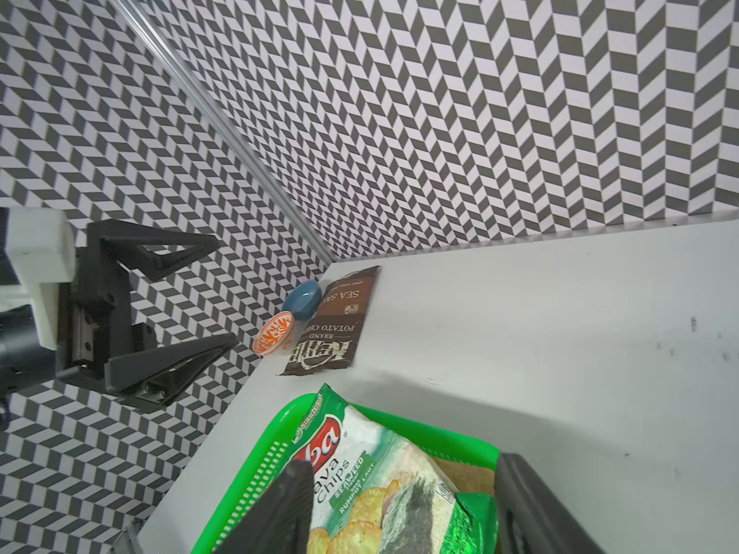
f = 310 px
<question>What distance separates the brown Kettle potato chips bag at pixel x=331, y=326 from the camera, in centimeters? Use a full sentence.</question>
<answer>In camera coordinates, the brown Kettle potato chips bag at pixel x=331, y=326 has a depth of 65.6 centimeters.</answer>
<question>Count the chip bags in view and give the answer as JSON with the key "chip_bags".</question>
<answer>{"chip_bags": 2}</answer>
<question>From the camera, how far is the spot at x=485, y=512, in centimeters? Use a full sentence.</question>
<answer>The spot at x=485, y=512 appears at a camera distance of 23.0 centimeters.</answer>
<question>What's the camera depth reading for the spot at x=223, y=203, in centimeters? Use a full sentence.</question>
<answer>The range from the camera to the spot at x=223, y=203 is 78.3 centimeters.</answer>
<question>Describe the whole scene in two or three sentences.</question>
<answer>A green and white bag of chips sits in a bright green container on a white surface, with a dark brown chips bag lying farther back beside a round orange item and a blue item. The walls behind are covered in a black, grey and white geometric pattern. Dark gripper fingers reach in at the bottom edge, and another robot gripper is visible on the left.</answer>
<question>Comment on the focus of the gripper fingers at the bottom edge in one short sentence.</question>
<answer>The gripper fingers at the bottom edge look blurry.</answer>
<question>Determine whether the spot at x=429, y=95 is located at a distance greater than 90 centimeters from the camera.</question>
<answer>no</answer>
